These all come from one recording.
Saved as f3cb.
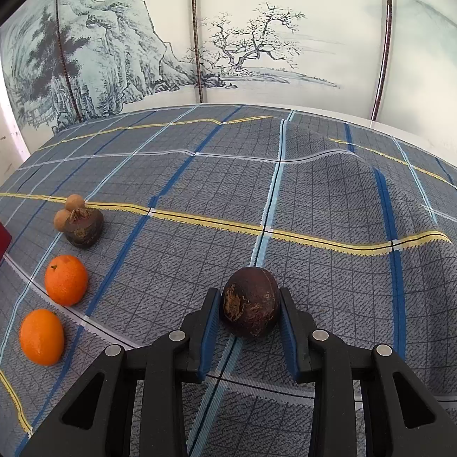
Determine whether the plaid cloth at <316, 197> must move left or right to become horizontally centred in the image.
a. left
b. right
a. left
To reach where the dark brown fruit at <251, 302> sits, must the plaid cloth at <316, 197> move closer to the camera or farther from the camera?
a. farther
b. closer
b. closer
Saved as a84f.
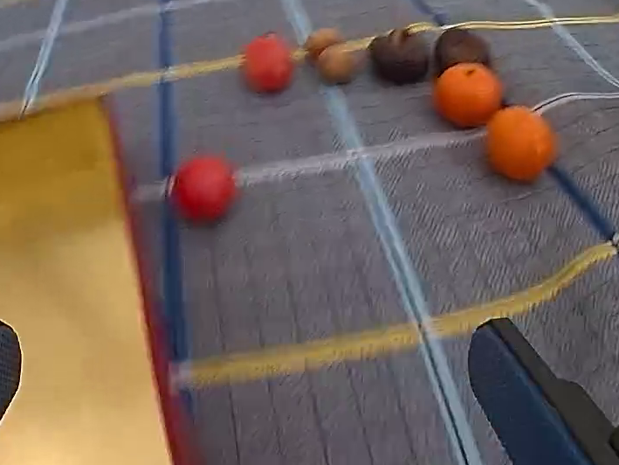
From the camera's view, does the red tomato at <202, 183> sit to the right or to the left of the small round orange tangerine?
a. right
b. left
b. left
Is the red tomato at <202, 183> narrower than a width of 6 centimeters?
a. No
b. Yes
b. Yes
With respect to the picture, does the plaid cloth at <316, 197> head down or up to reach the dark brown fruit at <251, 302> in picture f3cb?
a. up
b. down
b. down
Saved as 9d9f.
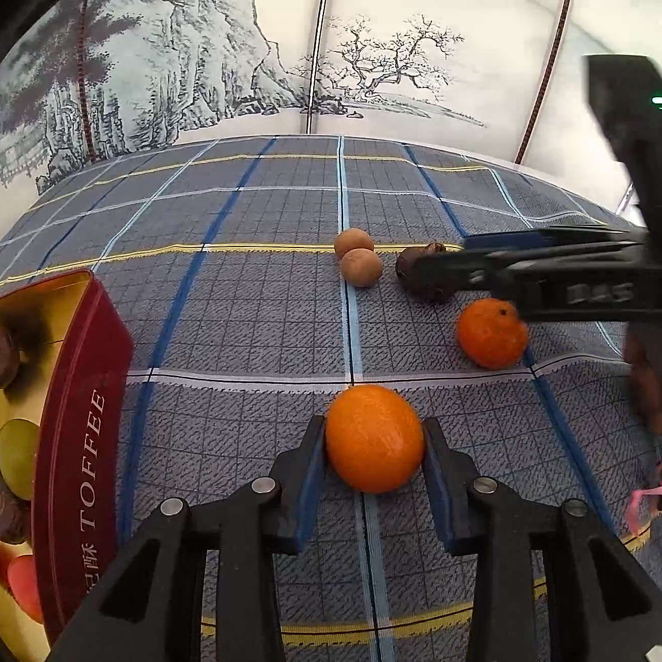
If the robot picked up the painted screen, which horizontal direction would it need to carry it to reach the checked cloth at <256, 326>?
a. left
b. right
a. left
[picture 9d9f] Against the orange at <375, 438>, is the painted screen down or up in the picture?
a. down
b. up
b. up
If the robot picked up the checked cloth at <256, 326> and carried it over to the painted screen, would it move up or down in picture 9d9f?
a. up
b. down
a. up
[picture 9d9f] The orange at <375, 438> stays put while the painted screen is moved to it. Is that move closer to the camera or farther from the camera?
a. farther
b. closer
b. closer
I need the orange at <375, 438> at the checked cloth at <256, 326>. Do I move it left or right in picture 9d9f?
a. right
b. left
b. left
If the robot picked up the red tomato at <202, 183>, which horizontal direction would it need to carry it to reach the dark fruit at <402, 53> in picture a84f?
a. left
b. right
b. right
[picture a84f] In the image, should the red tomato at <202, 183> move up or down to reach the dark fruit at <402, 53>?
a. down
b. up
b. up
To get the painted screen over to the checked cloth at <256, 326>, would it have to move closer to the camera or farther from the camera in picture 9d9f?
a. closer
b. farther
a. closer
